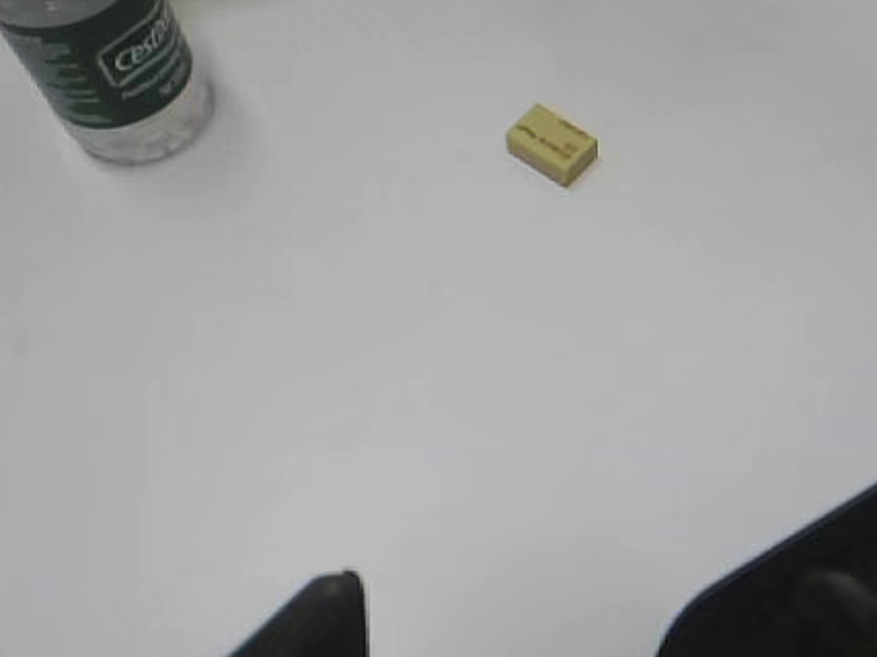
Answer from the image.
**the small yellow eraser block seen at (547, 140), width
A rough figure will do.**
approx. 2 centimetres

